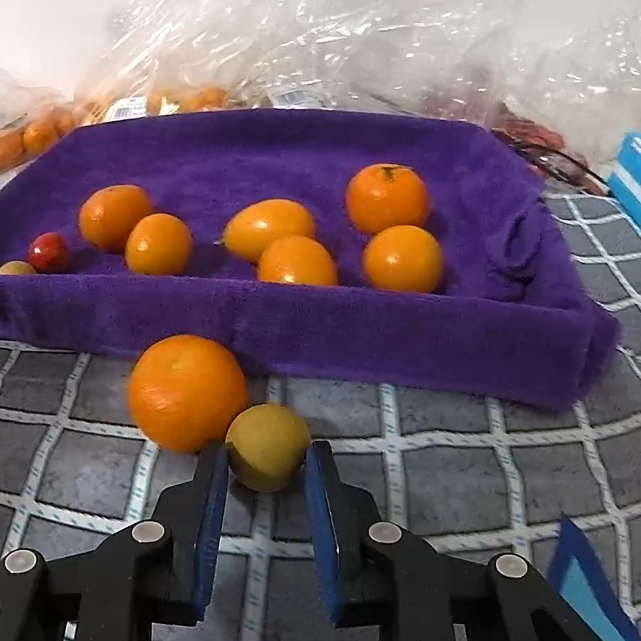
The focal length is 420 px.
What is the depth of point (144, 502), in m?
0.13
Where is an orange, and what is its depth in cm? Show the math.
Location: (188, 388)
Opposite edges: (152, 440), (218, 344)
Size in pixels = sqrt((218 - 152)^2 + (440 - 344)^2) = 116 px
Physical size ≈ 3.7 cm
Depth = focal length * physical size / size in pixels = 420 * 3.7 / 116 = 13.4 cm
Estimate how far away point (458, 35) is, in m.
0.21
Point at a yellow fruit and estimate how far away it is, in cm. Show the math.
Location: (267, 440)
Opposite edges: (245, 485), (284, 407)
Size in pixels = sqrt((284 - 245)^2 + (485 - 407)^2) = 87 px
Physical size ≈ 2.5 cm
Depth = focal length * physical size / size in pixels = 420 * 2.5 / 87 = 12.1 cm
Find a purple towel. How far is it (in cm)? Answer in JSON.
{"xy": [510, 326], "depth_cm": 12.8}
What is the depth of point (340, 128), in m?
0.27
